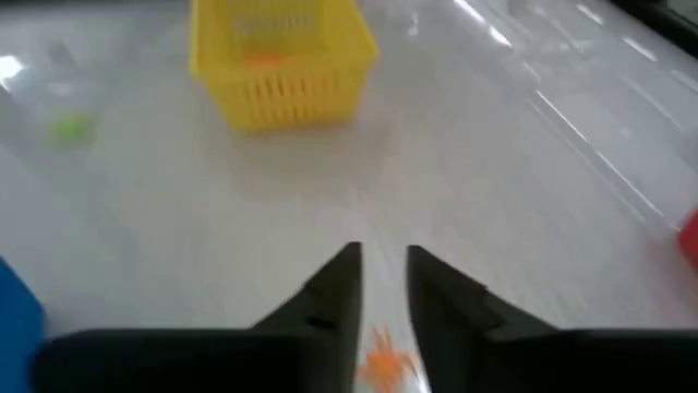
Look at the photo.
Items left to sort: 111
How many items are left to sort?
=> 111 items
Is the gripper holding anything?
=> Unclear; a small orange spiky thing is at its fingertips
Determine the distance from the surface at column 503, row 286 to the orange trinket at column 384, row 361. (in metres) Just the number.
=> 0.078
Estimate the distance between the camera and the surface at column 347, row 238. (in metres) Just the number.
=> 0.209
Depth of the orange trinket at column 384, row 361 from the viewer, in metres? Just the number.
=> 0.167
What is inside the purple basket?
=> The basket is yellow, with something orange inside
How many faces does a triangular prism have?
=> Five faces
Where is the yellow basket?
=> The yellow basket is on the pale, whitish surface.
